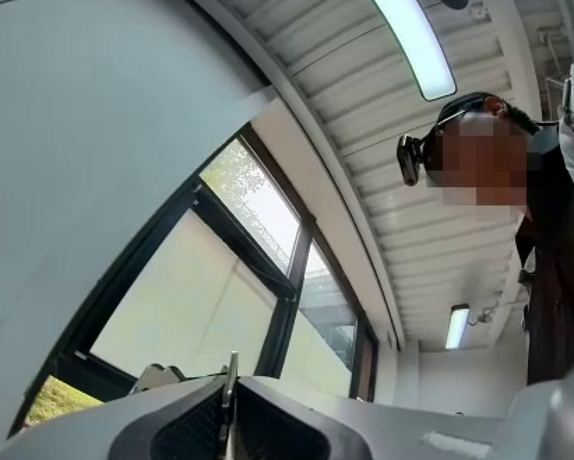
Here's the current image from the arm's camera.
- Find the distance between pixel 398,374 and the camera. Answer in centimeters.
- 279.6 cm
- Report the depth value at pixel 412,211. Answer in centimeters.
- 200.1 cm
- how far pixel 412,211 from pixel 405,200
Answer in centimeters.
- 14.5 cm
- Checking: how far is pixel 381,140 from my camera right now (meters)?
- 1.680 m
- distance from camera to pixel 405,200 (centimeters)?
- 195.2 cm
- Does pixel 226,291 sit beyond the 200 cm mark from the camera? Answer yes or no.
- no
